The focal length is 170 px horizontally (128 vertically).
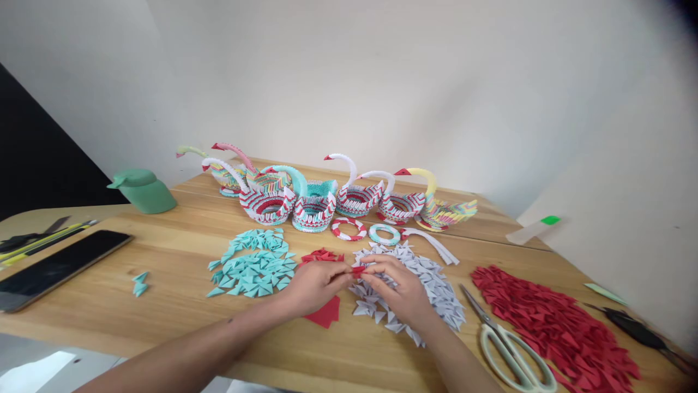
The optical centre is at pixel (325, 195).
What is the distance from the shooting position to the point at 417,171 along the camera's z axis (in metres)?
0.47

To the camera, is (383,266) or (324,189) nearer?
(383,266)

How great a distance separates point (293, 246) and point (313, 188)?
25.5 centimetres

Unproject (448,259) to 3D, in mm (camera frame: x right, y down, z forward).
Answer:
(300, 206, 417)

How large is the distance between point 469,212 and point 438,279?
273mm

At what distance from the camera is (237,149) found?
0.47m

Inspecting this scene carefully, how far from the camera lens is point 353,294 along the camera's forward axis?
0.32m

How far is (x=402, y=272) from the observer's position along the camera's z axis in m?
0.25

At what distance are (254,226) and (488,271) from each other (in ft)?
1.92

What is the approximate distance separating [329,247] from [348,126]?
0.58m

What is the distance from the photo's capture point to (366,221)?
548 mm

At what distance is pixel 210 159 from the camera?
37.7 centimetres

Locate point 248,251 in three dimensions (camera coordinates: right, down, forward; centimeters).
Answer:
(-17.1, 16.2, 37.6)

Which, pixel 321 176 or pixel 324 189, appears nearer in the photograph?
pixel 324 189

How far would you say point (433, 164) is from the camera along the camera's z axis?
74.2 cm

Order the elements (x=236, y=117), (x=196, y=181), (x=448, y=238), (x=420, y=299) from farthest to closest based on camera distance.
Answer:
(x=236, y=117)
(x=196, y=181)
(x=448, y=238)
(x=420, y=299)

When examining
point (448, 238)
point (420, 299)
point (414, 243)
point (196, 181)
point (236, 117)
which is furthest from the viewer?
point (236, 117)

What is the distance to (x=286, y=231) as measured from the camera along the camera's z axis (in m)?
0.44

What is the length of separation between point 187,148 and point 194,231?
1.075 feet

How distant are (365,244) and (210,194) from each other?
512mm

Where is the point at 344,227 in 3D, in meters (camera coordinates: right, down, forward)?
(0.049, 0.116, 0.466)

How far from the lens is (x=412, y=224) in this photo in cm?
53.9

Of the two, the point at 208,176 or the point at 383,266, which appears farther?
the point at 208,176
